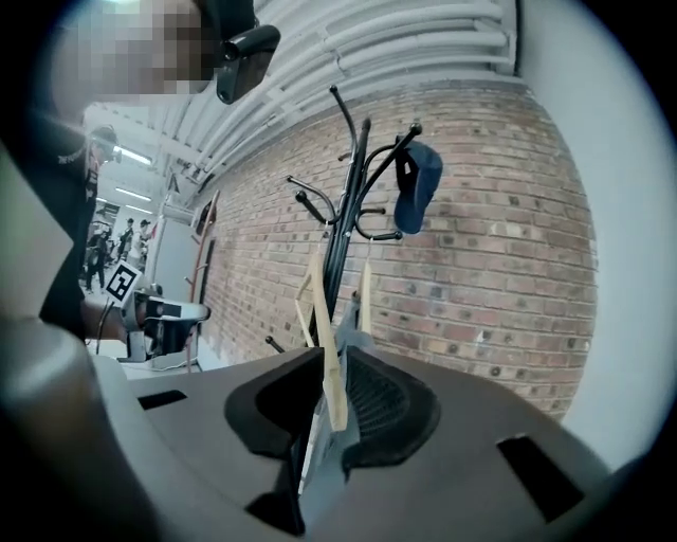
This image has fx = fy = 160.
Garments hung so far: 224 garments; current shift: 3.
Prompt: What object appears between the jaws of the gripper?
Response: A pale wooden hanger appears between the jaws of the gripper.

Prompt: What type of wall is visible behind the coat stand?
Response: A brick wall stands behind the coat stand.

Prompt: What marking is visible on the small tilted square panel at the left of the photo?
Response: The panel bears a blocky black-and-white square marker pattern.

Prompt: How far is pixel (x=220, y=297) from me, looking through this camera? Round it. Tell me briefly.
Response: The distance between the lens and pixel (x=220, y=297) is 1.21 metres.

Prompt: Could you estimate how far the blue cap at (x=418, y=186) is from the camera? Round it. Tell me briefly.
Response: Relative to the camera, the blue cap at (x=418, y=186) sits at a depth of 0.32 metres.

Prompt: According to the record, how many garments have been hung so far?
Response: 224 garments

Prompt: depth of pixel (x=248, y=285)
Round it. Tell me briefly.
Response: The z-distance from the camera to pixel (x=248, y=285) is 1.00 metres.

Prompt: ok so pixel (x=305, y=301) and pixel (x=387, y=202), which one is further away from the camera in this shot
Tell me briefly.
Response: Comparing pixel (x=305, y=301) with pixel (x=387, y=202), the object at greater depth is pixel (x=305, y=301).

